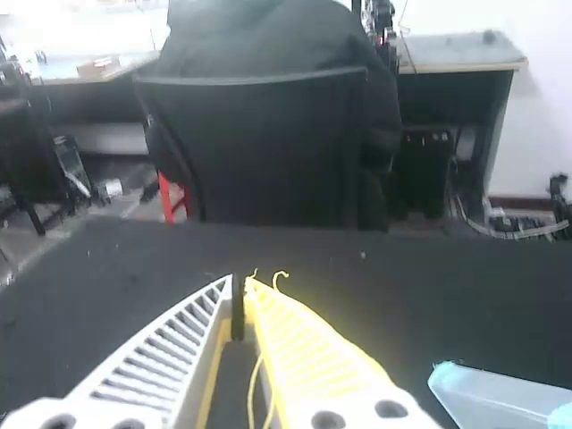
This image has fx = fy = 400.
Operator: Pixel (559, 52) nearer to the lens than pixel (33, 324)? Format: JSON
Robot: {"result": false}
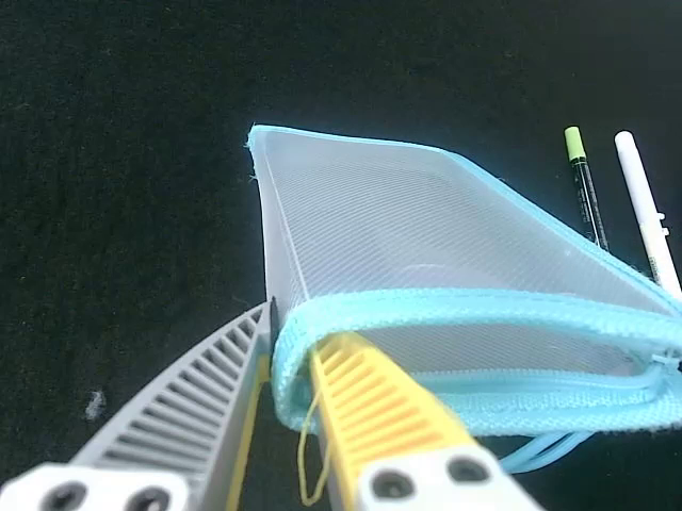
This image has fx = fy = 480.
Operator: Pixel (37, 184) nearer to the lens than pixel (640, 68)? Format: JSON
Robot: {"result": true}
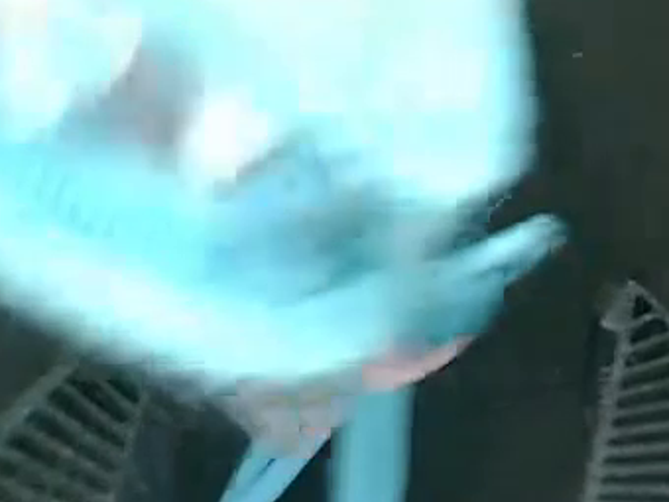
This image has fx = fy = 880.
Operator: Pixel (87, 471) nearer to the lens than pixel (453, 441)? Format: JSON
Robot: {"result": true}
